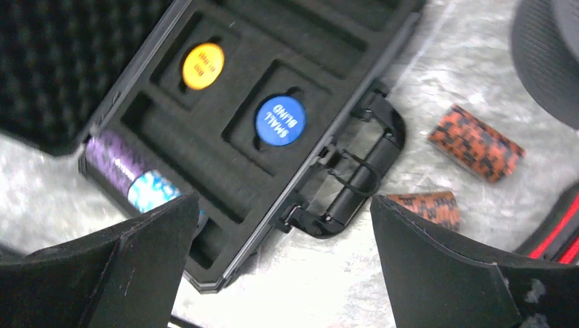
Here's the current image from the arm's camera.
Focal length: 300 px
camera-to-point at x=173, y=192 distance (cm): 27.4
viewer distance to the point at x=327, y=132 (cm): 25.4
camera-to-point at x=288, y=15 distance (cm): 29.9
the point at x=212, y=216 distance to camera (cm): 26.7
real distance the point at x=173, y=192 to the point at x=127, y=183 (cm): 4.4
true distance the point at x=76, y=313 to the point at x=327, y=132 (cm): 21.1
